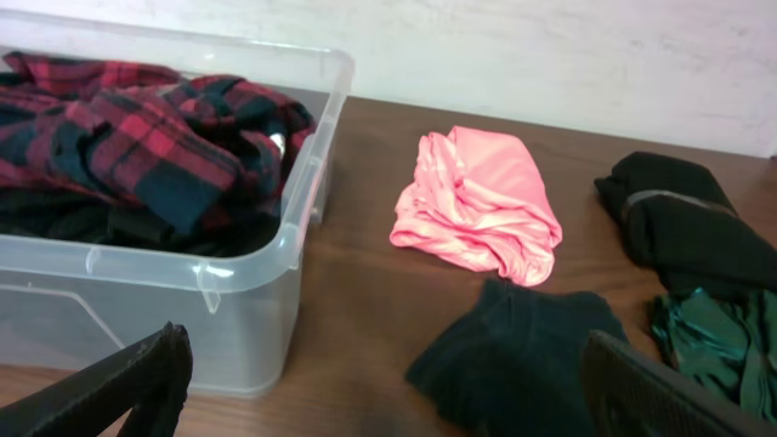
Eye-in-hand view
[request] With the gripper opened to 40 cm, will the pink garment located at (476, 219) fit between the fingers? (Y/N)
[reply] Y
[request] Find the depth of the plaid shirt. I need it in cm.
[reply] ~21.3 cm
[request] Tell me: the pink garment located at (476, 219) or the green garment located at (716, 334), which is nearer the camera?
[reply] the green garment
